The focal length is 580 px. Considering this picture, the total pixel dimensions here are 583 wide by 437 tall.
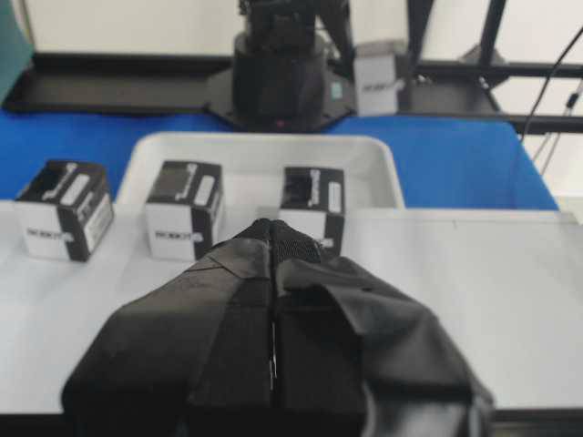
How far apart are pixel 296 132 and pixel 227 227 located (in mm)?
278

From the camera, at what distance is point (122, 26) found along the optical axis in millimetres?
1461

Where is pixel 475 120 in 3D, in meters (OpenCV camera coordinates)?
(0.269, -0.130, 0.801)

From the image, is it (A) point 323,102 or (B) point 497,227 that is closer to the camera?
(B) point 497,227

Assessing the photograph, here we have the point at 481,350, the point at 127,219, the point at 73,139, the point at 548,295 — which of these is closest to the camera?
the point at 481,350

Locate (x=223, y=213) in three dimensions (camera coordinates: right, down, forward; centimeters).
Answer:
(-4.8, -0.1, 48.6)

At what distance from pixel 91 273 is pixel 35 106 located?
43.9cm

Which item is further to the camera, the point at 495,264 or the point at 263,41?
the point at 263,41

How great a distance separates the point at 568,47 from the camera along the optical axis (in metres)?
0.629

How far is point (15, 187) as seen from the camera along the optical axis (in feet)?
2.130

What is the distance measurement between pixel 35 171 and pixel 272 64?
1.040ft

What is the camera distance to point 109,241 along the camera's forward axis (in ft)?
1.549

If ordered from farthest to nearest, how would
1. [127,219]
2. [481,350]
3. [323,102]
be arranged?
[323,102], [127,219], [481,350]

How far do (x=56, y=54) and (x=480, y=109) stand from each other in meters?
0.660

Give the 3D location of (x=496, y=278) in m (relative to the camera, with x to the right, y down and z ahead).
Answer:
(0.168, 0.049, 0.449)

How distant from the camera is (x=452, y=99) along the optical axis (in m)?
0.862

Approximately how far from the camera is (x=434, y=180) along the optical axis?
2.230 ft

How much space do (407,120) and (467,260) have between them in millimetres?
372

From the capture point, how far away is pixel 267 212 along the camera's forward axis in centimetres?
52.2

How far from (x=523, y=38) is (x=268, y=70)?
3.490 feet

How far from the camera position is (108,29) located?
4.809ft

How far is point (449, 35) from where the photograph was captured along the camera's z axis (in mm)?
1512

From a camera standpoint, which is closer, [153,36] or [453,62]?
[453,62]
